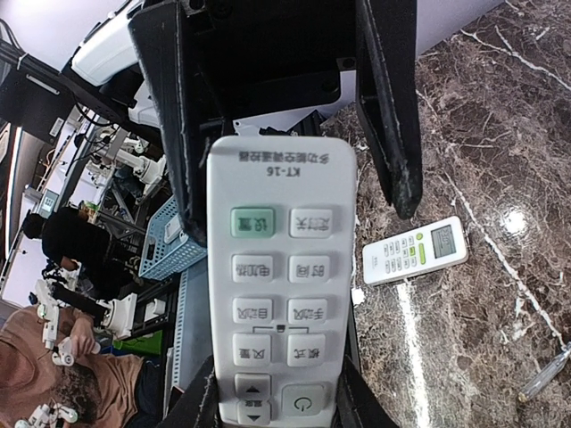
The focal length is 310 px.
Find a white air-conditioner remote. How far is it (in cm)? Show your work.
Pixel: (280, 192)
Edges: (209, 282), (349, 282)
Size in the image = 349 - 209 = 140 px
True size ≈ 3.5 cm
Distance = focal length * true size / size in the image = 310 * 3.5 / 140 = 7.8 cm
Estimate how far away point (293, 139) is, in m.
0.071
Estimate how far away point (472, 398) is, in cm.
22.8
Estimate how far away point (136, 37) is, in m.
0.081
